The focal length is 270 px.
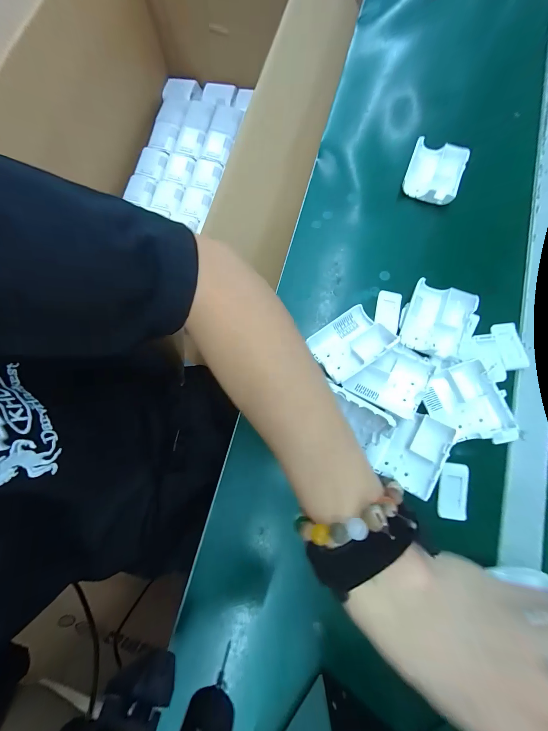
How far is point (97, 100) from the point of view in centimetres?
67.4

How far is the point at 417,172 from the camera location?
36.2 centimetres

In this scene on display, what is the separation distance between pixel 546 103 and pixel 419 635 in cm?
67.2

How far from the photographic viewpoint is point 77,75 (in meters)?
0.640

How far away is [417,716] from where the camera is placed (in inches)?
9.22

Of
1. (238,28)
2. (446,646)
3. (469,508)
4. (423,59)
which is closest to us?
(446,646)

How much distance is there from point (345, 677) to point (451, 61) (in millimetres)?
895

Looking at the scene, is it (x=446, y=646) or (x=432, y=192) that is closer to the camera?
(x=446, y=646)

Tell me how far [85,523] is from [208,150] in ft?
2.566

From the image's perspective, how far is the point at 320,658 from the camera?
0.257m

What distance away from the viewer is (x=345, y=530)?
0.143 meters

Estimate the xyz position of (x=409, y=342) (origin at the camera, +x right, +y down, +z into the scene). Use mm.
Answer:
(157, -26, 310)

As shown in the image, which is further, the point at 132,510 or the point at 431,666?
the point at 132,510

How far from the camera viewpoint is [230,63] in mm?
653

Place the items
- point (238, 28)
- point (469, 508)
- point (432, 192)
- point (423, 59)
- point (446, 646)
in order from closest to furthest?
1. point (446, 646)
2. point (469, 508)
3. point (432, 192)
4. point (423, 59)
5. point (238, 28)

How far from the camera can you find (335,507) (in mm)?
149

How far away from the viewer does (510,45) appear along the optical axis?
1.797ft

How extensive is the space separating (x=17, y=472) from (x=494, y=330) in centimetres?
46.0

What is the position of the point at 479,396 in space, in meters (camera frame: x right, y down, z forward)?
(0.219, 0.033, 0.285)

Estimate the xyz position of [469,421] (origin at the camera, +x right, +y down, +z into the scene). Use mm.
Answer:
(213, 60, 291)

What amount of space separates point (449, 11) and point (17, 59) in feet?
2.930

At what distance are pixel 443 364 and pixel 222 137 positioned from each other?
73.0 cm

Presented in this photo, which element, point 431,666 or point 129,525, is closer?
point 431,666
